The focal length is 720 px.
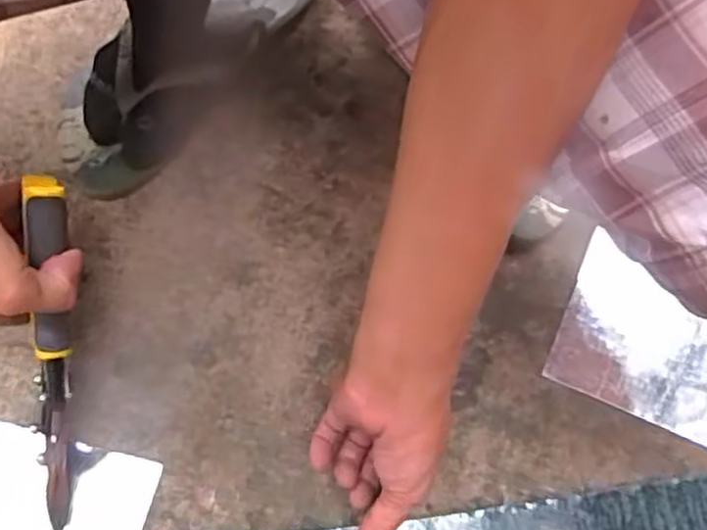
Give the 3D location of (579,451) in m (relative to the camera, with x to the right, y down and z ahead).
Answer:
(0.162, 0.136, 0.517)

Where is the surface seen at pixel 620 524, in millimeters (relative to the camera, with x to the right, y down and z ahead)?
(182, 179, 489)

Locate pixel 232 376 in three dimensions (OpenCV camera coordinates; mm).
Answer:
(-90, 84, 525)

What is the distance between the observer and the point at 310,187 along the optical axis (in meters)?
0.585

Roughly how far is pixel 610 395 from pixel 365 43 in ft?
1.158

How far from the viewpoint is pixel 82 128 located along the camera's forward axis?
0.576 meters

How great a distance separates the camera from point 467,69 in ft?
1.024

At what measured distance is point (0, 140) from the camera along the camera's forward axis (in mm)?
588

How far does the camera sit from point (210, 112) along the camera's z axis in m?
0.596

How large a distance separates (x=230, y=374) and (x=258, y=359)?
23 millimetres

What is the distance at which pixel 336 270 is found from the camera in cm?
56.1

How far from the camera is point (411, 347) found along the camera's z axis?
380mm

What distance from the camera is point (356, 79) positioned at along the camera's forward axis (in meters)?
0.627

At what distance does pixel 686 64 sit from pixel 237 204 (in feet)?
1.178

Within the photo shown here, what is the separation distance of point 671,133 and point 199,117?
15.43 inches

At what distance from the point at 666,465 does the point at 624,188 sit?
0.278 meters

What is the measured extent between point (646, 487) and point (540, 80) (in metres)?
0.335

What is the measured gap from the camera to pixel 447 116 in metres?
0.322
